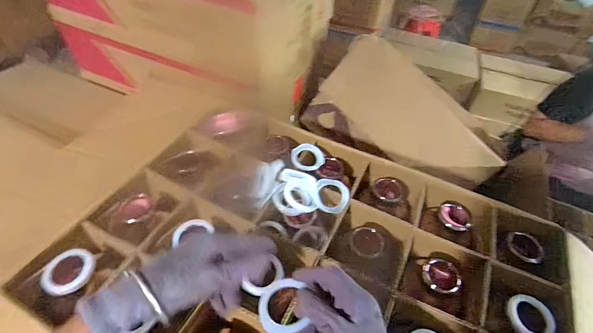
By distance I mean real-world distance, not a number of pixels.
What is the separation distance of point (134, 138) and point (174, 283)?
56.7 centimetres

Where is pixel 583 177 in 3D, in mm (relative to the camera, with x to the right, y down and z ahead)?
(1237, 48, 1344)

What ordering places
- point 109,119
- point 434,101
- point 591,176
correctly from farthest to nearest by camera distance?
point 591,176 > point 434,101 > point 109,119

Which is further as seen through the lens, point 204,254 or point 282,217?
point 282,217

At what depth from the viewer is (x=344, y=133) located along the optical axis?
3.410 ft

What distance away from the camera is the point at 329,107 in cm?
103.1

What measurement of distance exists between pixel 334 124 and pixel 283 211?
568 millimetres

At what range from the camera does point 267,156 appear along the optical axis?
603 mm

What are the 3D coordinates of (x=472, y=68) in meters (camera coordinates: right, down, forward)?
(1.059, -0.590, 1.887)

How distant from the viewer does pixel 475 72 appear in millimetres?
1870

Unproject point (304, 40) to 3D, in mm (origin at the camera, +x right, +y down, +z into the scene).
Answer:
(24, -356, 898)

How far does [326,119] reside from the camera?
1036 millimetres

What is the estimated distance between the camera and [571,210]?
0.970 meters

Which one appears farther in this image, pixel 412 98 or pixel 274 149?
pixel 412 98

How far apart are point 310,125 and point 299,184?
0.549 meters

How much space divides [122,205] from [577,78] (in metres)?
1.992

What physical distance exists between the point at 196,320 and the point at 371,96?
888 millimetres

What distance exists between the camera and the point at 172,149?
0.600m

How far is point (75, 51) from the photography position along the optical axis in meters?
1.000

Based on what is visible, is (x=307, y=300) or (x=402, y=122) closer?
(x=307, y=300)

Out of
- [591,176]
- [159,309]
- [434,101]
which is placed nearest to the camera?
[159,309]

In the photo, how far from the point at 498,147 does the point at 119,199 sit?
110.0 centimetres

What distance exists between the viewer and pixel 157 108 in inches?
31.37
